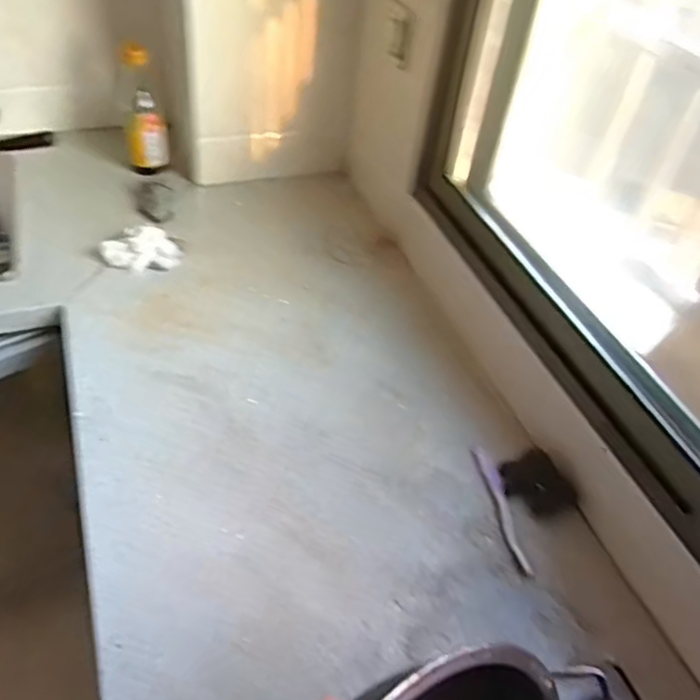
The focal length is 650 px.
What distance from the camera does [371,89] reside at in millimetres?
1144

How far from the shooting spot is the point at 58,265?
1078mm

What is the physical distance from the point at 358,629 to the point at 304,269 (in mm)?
635

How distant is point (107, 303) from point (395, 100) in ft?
1.90

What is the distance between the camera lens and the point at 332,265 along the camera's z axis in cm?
117.1

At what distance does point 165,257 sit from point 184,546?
53.3 centimetres

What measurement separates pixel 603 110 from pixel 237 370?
69.3cm

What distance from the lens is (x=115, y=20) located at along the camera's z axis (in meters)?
1.34

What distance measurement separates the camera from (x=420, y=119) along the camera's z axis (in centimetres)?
104.5

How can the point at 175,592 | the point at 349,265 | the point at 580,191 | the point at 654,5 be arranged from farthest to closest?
1. the point at 349,265
2. the point at 580,191
3. the point at 654,5
4. the point at 175,592

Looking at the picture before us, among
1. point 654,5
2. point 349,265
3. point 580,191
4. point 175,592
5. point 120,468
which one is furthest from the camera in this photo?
point 349,265

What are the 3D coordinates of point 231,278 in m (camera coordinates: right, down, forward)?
(-0.197, -0.120, 1.084)

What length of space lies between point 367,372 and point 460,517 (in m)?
0.28

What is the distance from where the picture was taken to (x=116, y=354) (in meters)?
0.95

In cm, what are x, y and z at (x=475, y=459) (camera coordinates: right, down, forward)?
(16.8, 14.6, 87.1)

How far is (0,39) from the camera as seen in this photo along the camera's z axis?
1.31 meters

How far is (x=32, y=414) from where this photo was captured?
142.9 cm

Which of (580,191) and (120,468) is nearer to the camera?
(120,468)

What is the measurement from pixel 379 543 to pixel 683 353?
427mm

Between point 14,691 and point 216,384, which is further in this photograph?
point 14,691

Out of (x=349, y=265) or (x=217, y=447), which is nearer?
(x=217, y=447)

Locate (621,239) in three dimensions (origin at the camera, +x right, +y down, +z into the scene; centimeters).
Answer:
(41.9, -17.1, 100.3)

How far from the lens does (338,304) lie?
1.09 metres
